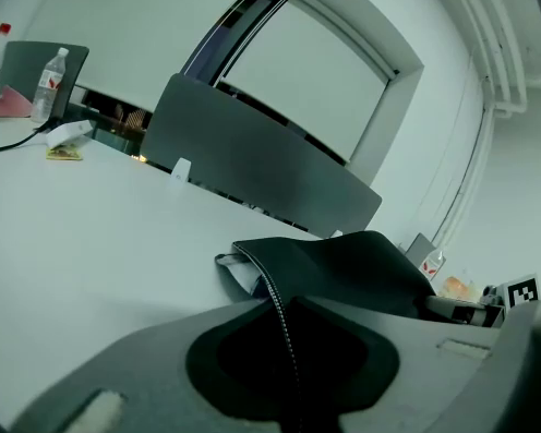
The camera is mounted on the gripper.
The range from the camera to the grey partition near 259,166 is 42.8 cm.
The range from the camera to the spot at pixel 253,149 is 40.9 cm.
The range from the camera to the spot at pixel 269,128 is 39.3 cm.
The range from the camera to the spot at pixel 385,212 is 69.4 cm.
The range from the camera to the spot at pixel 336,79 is 59.0 cm.
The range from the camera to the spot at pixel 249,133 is 39.1 cm.
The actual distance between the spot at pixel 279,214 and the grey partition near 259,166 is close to 15.5 cm.
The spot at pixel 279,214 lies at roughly 49.4 cm from the camera.
